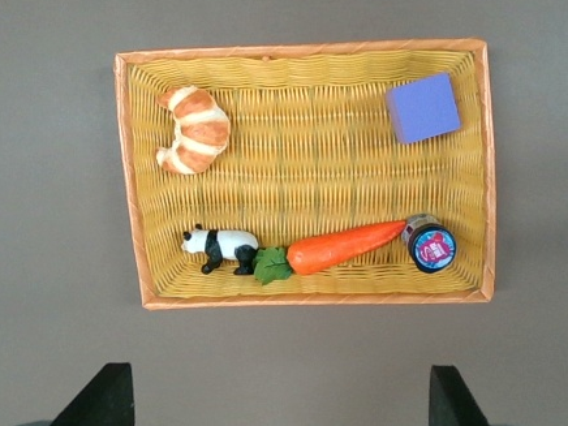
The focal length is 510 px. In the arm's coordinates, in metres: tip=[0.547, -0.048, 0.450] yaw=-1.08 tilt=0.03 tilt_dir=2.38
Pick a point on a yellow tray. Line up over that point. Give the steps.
Yellow tray: pixel (309, 50)
Going straight down, the gripper lands at: (317, 219)
Error right in the picture ≈ -0.004 m
Error up in the picture ≈ 0.188 m
Picture right, in the arm's axes = (cos(yaw), sin(yaw)) = (cos(-1.08), sin(-1.08)) = (0.471, -0.882)
Picture up, in the arm's axes = (-sin(yaw), cos(yaw)) = (0.882, 0.471)
Move = error right × picture right + error up × picture up = -0.004 × (0.471, -0.882) + 0.188 × (0.882, 0.471) = (0.164, 0.092) m
Target = tip + move = (0.547, -0.048) + (0.164, 0.092) = (0.711, 0.044) m
Distance to move = √(0.164² + 0.092²) = 0.188 m
Lined up before the move (within 0.02 m)? 0.188 ≥ 0.02, so no
